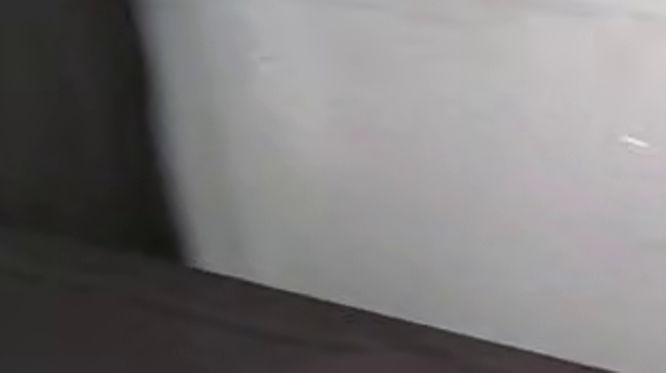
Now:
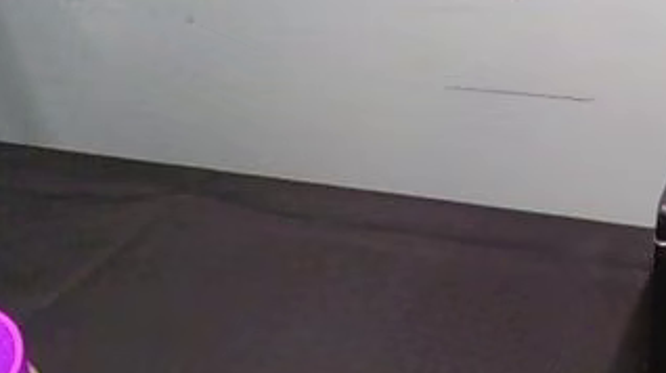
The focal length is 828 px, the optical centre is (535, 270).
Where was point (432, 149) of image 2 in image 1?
[599, 291]
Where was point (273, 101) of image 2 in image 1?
[455, 234]
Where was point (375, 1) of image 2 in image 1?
[560, 154]
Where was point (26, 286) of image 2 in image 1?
out of view
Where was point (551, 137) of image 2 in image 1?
out of view
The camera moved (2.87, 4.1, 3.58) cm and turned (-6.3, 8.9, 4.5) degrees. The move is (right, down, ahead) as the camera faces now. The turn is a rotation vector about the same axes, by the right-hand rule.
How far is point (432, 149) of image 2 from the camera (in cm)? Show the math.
Same point in image 1: (599, 291)
Lens distortion: small
Without the rotation = (599, 291) rotated by (6.3, -8.9, -4.5) degrees = (468, 200)
Shift in y = 200 − 149 = 51 px
Pixels from centre = 200 − 270 = -70 px
Depth = (focal length × move down − pixels from centre × move ahead) / shift = (828 × 4.1 − (-70) × 3.58) / 51 = (3394.8 − (-250.6)) / 51 = 3645.4 / 51 = 71.5 cm
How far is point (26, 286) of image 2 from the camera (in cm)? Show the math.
Same point in image 1: out of view, so can't triangulate
Estimated depth ≈ 36.2 cm
